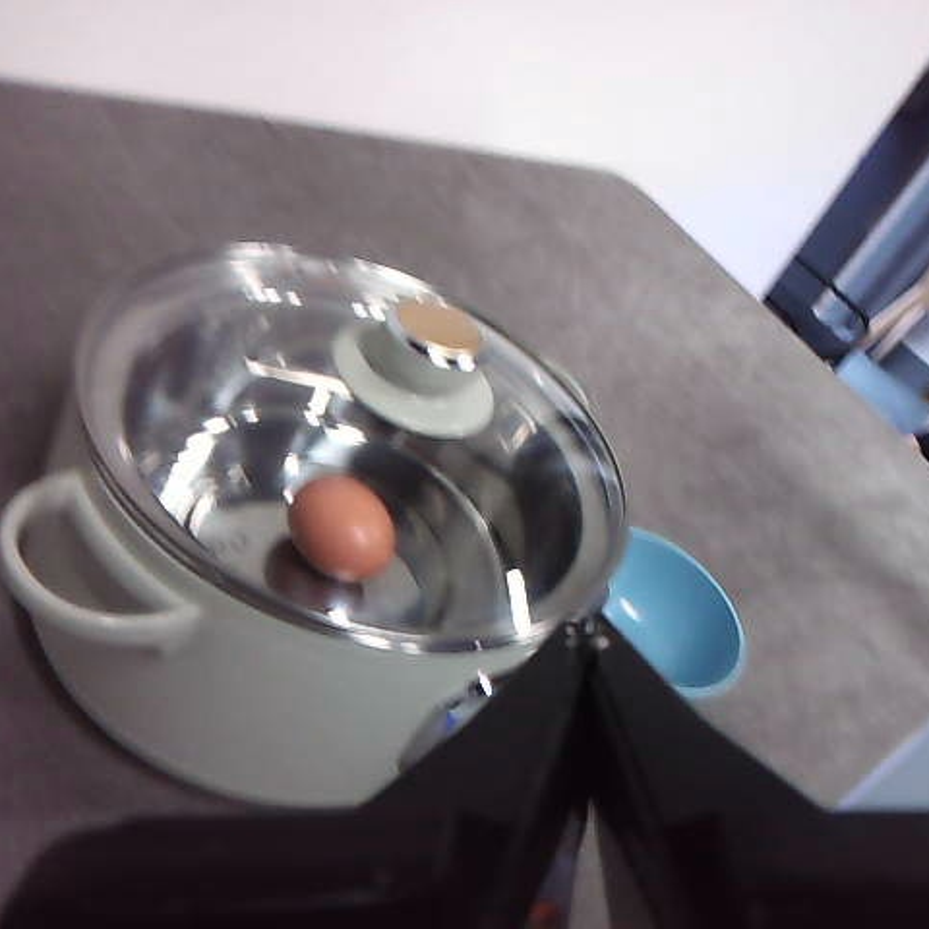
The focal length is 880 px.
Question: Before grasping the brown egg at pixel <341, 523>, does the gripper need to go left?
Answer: yes

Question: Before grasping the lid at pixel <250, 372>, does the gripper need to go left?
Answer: yes

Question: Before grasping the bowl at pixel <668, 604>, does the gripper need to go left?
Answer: no

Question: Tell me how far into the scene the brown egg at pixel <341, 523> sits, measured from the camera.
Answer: around 16 in

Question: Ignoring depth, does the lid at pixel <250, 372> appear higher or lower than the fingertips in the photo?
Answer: higher

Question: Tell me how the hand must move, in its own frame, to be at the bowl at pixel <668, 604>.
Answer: right by 2 in, down by 8 in and forward by 15 in

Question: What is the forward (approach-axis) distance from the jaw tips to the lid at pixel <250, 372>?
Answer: around 12 in

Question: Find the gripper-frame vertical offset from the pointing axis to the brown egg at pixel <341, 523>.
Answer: down by 4 in

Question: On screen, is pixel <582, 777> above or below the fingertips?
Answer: below

